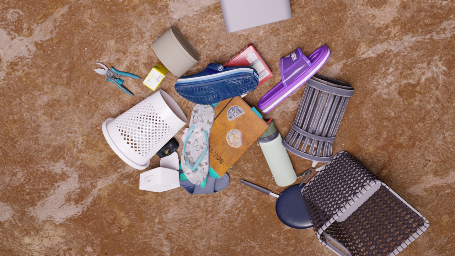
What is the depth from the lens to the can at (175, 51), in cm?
94.6
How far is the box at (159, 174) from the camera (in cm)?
109.1
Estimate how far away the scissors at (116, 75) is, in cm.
104.2
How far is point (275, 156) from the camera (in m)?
1.050
